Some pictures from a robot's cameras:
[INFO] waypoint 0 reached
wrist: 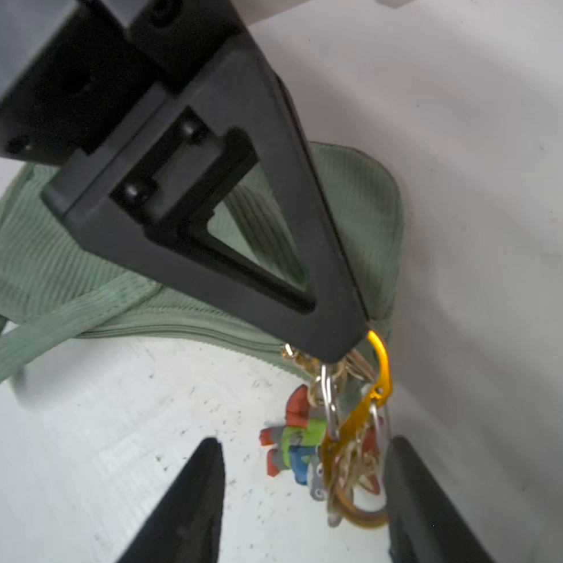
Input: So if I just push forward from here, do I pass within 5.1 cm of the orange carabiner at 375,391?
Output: Yes.
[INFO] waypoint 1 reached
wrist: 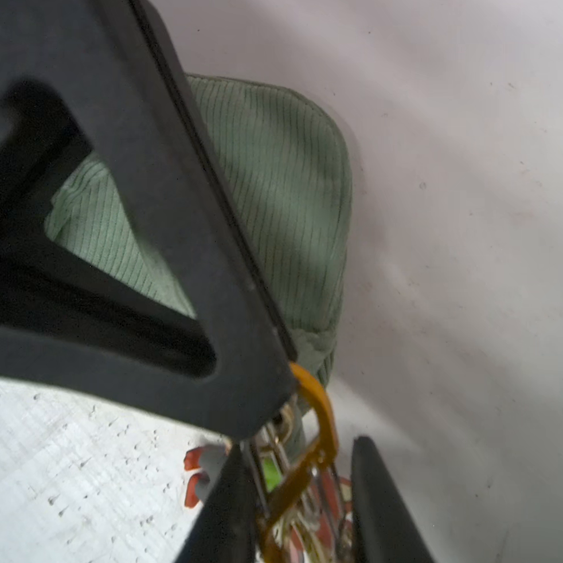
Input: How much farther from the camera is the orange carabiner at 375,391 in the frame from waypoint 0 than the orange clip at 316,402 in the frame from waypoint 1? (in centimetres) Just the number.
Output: 3.4
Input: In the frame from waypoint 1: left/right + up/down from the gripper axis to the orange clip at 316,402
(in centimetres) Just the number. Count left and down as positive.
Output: -0.2, -2.2
